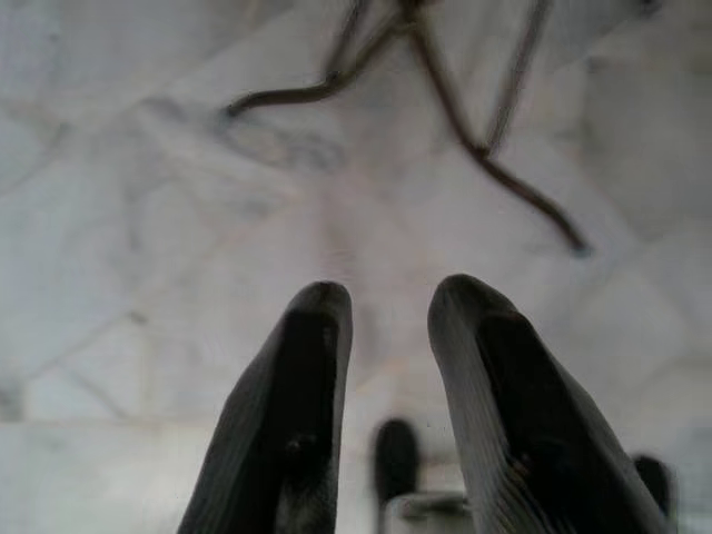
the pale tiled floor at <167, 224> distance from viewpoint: 31 inches
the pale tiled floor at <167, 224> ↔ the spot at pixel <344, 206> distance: 12 inches
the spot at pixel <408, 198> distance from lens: 31 inches
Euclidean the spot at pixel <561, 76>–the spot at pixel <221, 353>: 30 inches
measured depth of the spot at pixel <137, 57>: 33 inches
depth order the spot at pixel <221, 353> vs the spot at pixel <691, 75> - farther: The spot at pixel <691, 75>
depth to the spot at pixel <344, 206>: 31 inches
